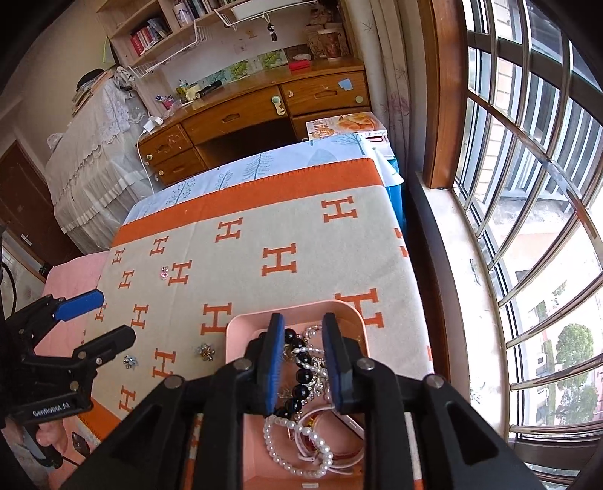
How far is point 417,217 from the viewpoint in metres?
0.944

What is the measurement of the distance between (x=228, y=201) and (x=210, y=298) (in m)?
0.193

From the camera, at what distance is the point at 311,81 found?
68.5 centimetres

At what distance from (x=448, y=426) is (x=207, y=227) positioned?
0.406 meters

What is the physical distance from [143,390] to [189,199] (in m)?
0.390

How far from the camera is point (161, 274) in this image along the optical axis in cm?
34.6

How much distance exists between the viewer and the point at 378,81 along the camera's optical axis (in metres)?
0.638

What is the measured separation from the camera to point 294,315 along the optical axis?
0.219 metres

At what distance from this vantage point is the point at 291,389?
19.3 centimetres

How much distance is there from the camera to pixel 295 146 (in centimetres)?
45.3

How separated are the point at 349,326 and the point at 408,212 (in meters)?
0.965

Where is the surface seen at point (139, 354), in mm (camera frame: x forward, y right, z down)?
(270, -255, 149)

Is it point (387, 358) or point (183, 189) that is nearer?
point (387, 358)

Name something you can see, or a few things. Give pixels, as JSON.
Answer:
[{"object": "black bead bracelet", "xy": [302, 373]}, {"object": "white pearl bracelet", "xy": [294, 445]}]

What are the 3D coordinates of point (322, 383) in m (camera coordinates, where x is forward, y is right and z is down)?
(0.187, 0.018, 0.113)

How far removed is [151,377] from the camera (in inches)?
9.64

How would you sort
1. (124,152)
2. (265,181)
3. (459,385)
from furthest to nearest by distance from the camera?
(124,152), (459,385), (265,181)

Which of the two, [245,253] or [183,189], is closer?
[245,253]
